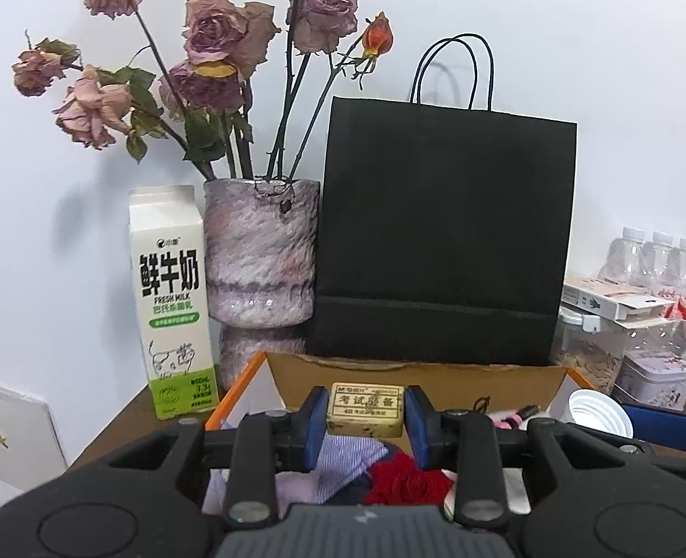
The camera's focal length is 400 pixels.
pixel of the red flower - (404, 481)
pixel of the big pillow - big pillow not found
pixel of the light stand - light stand not visible
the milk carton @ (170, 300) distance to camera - 35.2 centimeters
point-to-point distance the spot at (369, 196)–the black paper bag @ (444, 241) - 8.3 centimeters
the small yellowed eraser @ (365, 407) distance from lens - 14.3 centimeters
